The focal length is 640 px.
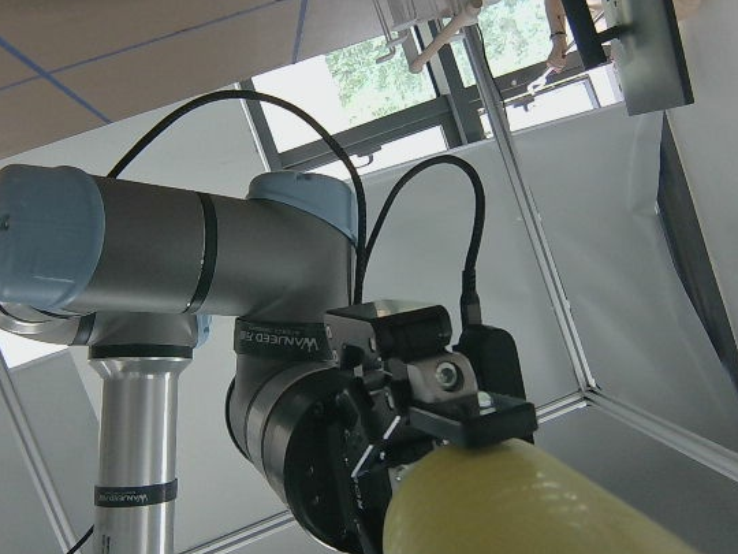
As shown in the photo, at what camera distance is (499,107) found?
1373 mm

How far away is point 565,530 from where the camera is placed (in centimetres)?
12.4

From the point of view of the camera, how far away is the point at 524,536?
125mm

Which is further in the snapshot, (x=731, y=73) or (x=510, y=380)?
(x=731, y=73)

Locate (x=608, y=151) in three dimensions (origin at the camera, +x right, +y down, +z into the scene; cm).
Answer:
(108.7, -57.2, 291.0)

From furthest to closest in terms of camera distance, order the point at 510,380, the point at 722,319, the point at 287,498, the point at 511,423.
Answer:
the point at 722,319 > the point at 510,380 > the point at 287,498 > the point at 511,423

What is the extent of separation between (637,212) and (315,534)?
9.880 feet

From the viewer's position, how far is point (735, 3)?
2.25 meters

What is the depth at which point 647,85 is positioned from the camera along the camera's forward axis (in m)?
1.09

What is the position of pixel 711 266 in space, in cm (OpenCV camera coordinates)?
(158.7, -5.1, 299.6)

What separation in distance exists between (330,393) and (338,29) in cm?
102.5

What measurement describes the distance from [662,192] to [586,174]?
0.39 metres

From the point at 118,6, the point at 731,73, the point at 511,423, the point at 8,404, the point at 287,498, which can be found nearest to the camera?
the point at 511,423

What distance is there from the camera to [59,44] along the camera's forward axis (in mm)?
799

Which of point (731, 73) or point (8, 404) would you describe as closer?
point (8, 404)

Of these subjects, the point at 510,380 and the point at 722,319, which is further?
the point at 722,319

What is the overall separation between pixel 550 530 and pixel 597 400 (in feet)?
4.58

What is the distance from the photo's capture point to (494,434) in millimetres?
180

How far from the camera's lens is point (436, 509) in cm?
14.9

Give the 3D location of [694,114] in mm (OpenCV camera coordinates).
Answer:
(1366, -683, 2692)

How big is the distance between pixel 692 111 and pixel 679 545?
2986 millimetres

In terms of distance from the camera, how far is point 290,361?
0.39m

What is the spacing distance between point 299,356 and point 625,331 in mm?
2929
